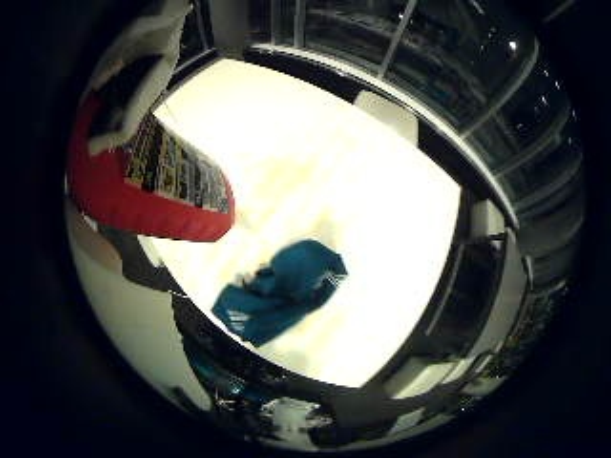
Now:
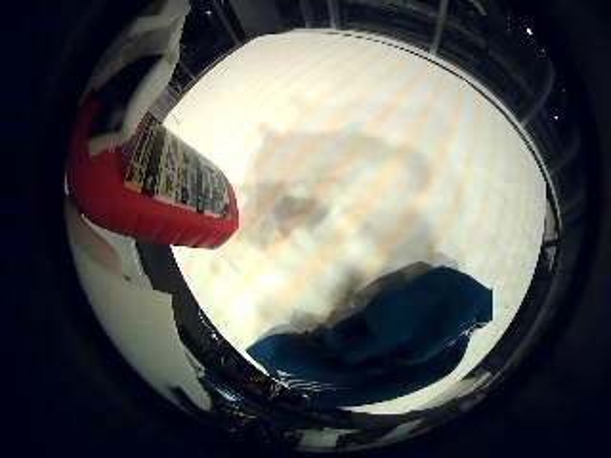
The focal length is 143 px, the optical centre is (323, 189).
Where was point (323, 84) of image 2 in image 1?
[260, 127]
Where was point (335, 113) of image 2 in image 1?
[264, 151]
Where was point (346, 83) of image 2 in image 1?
[276, 126]
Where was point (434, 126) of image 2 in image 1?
[327, 158]
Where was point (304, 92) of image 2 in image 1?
[247, 133]
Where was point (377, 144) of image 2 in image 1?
[285, 172]
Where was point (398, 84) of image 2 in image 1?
[311, 127]
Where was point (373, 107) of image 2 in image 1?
[288, 147]
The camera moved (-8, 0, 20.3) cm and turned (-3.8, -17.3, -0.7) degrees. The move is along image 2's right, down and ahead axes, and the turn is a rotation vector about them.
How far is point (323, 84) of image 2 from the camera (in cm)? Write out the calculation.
Match in image 1: (260, 127)
Lens distortion: too large to triangulate
Estimated depth ≈ 31.8 cm
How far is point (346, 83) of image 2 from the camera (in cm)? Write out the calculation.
Match in image 1: (276, 126)
Lens distortion: too large to triangulate
Estimated depth ≈ 31.0 cm
